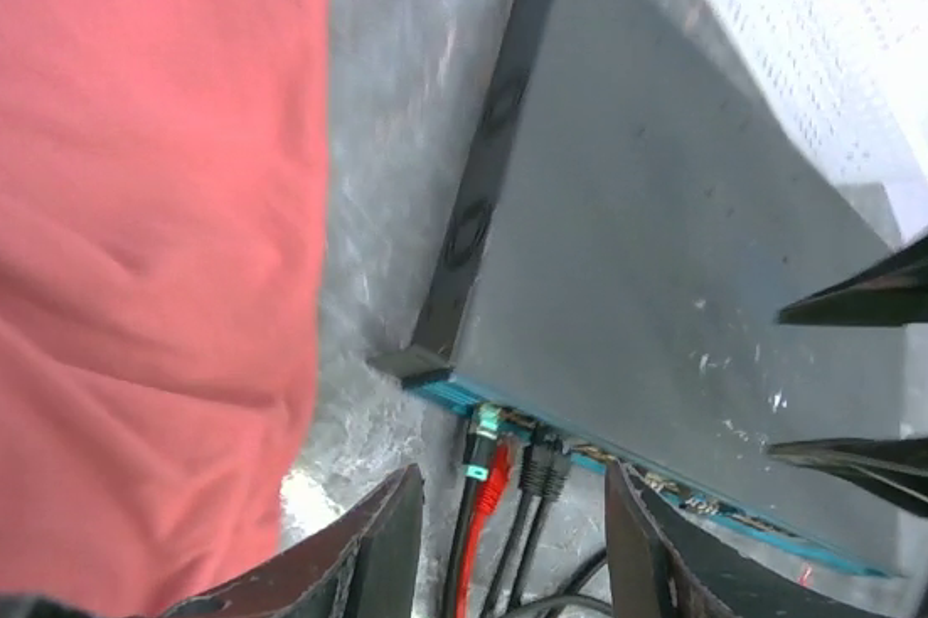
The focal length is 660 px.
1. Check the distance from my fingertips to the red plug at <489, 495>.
~184 millimeters.
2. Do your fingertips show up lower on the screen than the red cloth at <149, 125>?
Yes.
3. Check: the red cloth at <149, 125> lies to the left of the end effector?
Yes.
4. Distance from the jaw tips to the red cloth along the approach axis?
~146 millimeters.
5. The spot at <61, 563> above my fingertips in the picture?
No.
